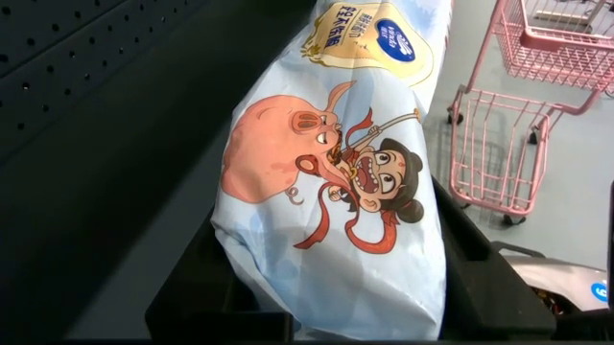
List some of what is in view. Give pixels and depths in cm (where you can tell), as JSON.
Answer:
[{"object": "pink cart", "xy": [518, 115], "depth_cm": 168.3}, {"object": "pack", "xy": [336, 192]}]

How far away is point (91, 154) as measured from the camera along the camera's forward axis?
270 mm

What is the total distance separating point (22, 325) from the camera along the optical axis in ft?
0.61

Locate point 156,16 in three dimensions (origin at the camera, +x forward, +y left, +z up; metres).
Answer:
(0.371, 0.177, 0.192)

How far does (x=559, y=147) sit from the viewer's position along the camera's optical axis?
5.080ft

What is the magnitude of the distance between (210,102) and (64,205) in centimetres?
15.0

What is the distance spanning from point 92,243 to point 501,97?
2053mm

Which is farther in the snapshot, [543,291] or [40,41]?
[543,291]

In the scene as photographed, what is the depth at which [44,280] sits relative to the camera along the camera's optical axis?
0.20 metres

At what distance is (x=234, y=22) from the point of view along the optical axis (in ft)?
1.31

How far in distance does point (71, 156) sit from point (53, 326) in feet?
0.47

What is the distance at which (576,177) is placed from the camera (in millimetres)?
1449

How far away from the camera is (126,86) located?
32.4cm

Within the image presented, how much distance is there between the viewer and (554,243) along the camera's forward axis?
125.1 centimetres

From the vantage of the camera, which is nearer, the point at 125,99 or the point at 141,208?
the point at 141,208

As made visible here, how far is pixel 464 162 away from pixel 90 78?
4.924 ft

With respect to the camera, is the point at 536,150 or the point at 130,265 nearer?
the point at 130,265

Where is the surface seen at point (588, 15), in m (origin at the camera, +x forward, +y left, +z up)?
(2.177, -1.928, 1.121)
